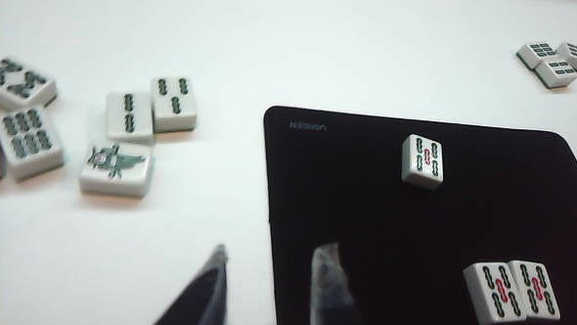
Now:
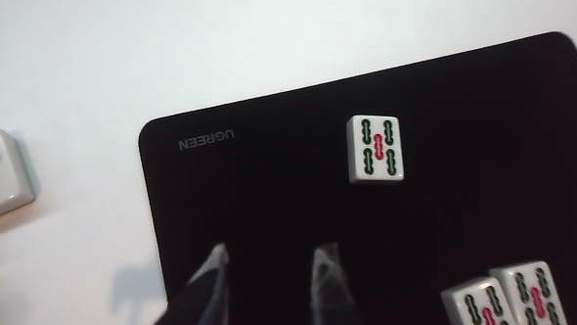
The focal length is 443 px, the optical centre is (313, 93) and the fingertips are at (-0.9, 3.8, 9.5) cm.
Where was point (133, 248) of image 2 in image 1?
[249, 185]
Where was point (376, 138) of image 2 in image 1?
[426, 151]
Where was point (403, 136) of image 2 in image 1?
[444, 158]
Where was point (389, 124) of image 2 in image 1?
[435, 146]
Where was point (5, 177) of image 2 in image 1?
[189, 104]
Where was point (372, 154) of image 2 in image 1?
[422, 159]
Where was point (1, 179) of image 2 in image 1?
[187, 103]
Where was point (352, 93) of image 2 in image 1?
[408, 128]
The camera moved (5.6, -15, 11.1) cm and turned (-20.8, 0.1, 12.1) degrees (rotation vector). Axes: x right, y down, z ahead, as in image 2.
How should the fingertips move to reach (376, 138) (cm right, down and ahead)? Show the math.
In image 1: (426, 151)
Lens distortion: small
Corrected for the turn = (426, 151) rotated by (20.8, -0.1, -12.1) degrees = (421, -37)
Shift in y = -37 − 138 = -175 px
Pixels from centre = -37 − 93 = -130 px
Depth = (focal length × move down − pixels from centre × move ahead) / shift = (443 × (-15) − (-130) × 11.1) / (-175) = (-6645 − (-1443)) / (-175) = -5202 / (-175) = 29.7 cm
Right of the camera = (x − centre x) × depth / focal length = (376 − 313) × 29.7 / 443 = 4.2 cm
Down from the camera = (y − centre y) × depth / focal length = (138 − 93) × 29.7 / 443 = 3.0 cm
Offset = (right, down, depth) − fingertips = (4.2, 3.0, 29.7) − (-0.9, 3.8, 9.5) = (5.1, -0.8, 20.2) cm
Would the fingertips close on that exact spot? no
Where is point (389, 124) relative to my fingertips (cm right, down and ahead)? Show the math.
In image 1: (435, 146)
Lens distortion: small
Corrected for the turn = (435, 146) rotated by (20.8, -0.1, -12.1) degrees = (429, -44)
Shift in y = -44 − 124 = -168 px
Pixels from centre = -44 − 93 = -137 px
Depth = (focal length × move down − pixels from centre × move ahead) / shift = (443 × (-15) − (-137) × 11.1) / (-168) = (-6645 − (-1520.7)) / (-168) = -5124.3 / (-168) = 30.5 cm
Right of the camera = (x − centre x) × depth / focal length = (389 − 313) × 30.5 / 443 = 5.2 cm
Down from the camera = (y − centre y) × depth / focal length = (124 − 93) × 30.5 / 443 = 2.1 cm
Offset = (right, down, depth) − fingertips = (5.2, 2.1, 30.5) − (-0.9, 3.8, 9.5) = (6.1, -1.7, 21.0) cm
Would the fingertips close on that exact spot? no
